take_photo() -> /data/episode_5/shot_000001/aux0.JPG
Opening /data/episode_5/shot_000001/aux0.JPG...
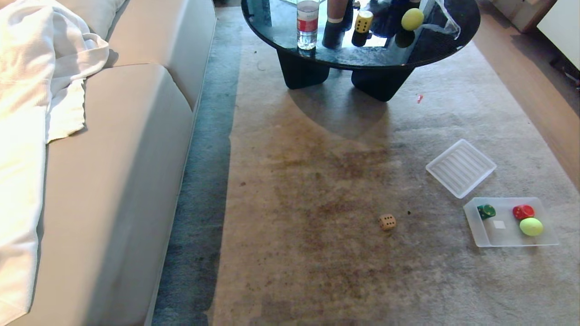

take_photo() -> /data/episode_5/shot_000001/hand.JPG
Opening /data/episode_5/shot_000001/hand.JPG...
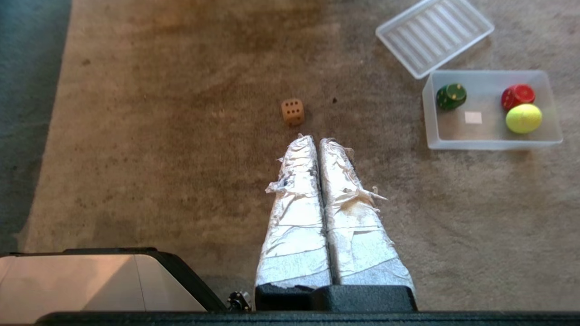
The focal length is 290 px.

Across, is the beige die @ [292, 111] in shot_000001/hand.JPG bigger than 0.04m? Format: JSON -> {"result": true}
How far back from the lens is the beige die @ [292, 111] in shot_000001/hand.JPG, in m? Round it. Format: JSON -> {"result_m": 0.70}
